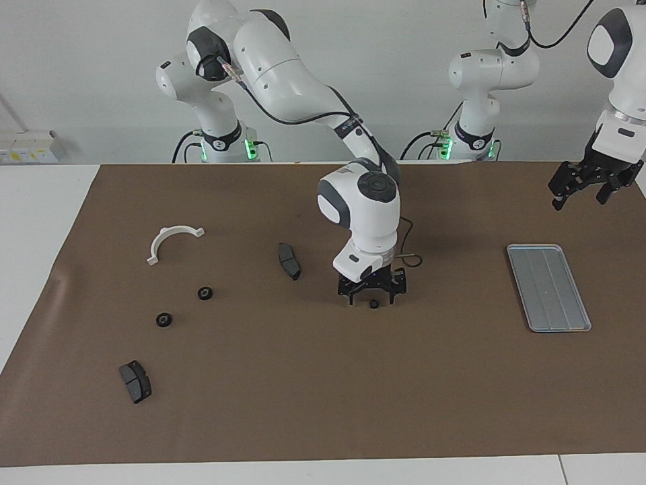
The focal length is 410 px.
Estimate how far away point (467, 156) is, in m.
1.358
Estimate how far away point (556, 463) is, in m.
0.783
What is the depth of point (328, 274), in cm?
101.9
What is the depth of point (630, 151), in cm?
58.0
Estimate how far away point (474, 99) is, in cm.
118.1
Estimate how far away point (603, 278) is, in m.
1.028
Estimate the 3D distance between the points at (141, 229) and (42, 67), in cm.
106.1
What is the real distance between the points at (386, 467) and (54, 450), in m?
0.626
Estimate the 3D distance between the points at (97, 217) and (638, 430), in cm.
136.3
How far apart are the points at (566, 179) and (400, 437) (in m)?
0.565
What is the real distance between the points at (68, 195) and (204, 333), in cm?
61.5
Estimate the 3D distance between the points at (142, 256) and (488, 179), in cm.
96.5
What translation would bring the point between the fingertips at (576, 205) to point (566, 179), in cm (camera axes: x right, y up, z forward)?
-6.1, 3.7, -8.3
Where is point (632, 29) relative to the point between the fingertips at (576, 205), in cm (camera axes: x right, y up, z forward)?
-3.4, 22.4, -20.6
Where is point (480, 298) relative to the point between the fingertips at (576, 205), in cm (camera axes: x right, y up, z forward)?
-11.5, -20.3, 21.3
